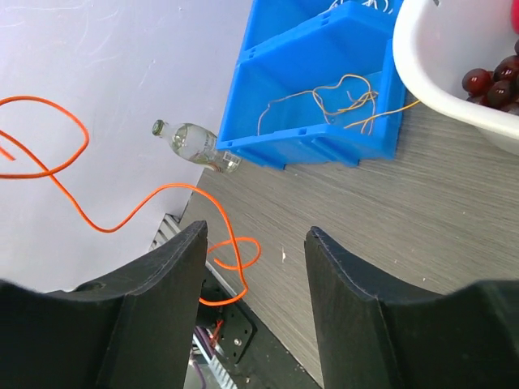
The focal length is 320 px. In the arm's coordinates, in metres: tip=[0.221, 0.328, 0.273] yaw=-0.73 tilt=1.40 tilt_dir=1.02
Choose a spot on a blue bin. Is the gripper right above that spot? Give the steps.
Blue bin: pixel (300, 52)
Where the gripper would land: (445, 292)
Gap right in the picture ≈ -0.077 m
Gap up in the picture ≈ 0.314 m
Picture right, in the arm's axes = (cos(yaw), sin(yaw)) = (cos(-0.73), sin(-0.73)) = (0.745, -0.667)
Picture up, in the arm's axes = (-sin(yaw), cos(yaw)) = (0.667, 0.745)
Move = gap right × picture right + gap up × picture up = -0.077 × (0.745, -0.667) + 0.314 × (0.667, 0.745) = (0.152, 0.285) m
New position = tip + move = (0.221, 0.328) + (0.152, 0.285) = (0.373, 0.613) m
Length of the move = √(0.152² + 0.285²) = 0.323 m
Lined up (within 0.02 m)? 0.323 ≥ 0.02, so no
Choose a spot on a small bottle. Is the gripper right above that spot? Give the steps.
Small bottle: pixel (191, 142)
Where the gripper would land: (445, 292)
Gap right in the picture ≈ -0.300 m
Gap up in the picture ≈ 0.267 m
Picture right, in the arm's axes = (cos(yaw), sin(yaw)) = (cos(-0.73), sin(-0.73)) = (0.745, -0.667)
Picture up, in the arm's axes = (-sin(yaw), cos(yaw)) = (0.667, 0.745)
Move = gap right × picture right + gap up × picture up = -0.300 × (0.745, -0.667) + 0.267 × (0.667, 0.745) = (-0.045, 0.399) m
New position = tip + move = (0.221, 0.328) + (-0.045, 0.399) = (0.176, 0.727) m
Length of the move = √((-0.045)² + 0.399²) = 0.402 m
Lined up (within 0.02 m)? 0.402 ≥ 0.02, so no
